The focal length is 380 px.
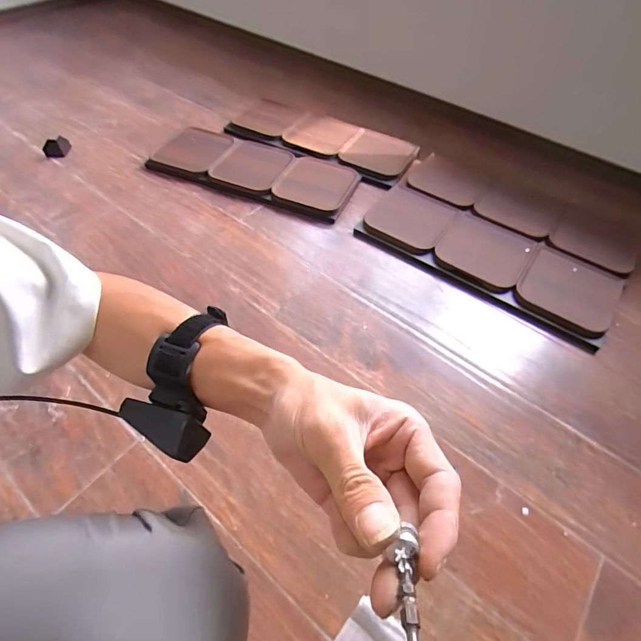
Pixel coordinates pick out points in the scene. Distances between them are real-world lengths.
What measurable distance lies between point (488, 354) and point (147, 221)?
0.83m

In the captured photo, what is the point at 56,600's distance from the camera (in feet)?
0.64

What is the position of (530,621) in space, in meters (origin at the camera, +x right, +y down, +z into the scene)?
(0.276, 0.397, 0.506)

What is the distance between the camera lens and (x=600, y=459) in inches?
24.91

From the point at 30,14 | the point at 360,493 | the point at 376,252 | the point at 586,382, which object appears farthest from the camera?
the point at 30,14

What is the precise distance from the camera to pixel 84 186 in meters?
1.01

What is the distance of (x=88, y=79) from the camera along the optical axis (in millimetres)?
1310

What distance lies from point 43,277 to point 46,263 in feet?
0.04

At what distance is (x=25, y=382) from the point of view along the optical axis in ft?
1.00

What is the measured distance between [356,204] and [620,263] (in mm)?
617

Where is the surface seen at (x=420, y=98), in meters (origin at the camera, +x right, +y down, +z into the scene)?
(0.331, -0.734, 1.267)

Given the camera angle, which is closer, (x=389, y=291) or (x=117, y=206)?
(x=389, y=291)

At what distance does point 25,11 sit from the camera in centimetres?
169.4

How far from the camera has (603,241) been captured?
34.63 inches

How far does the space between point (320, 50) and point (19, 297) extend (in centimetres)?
135.9

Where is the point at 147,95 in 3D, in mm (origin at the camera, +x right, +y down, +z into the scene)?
(-591, -770, 1315)

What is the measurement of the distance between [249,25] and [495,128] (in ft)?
3.13

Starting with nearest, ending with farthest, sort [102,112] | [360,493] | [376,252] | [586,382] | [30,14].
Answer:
1. [360,493]
2. [586,382]
3. [376,252]
4. [102,112]
5. [30,14]

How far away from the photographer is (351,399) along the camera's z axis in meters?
0.23

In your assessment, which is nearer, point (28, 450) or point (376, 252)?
point (28, 450)

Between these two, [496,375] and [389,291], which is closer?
[496,375]

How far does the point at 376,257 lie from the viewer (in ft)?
2.94

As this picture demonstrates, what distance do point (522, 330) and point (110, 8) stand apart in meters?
1.95
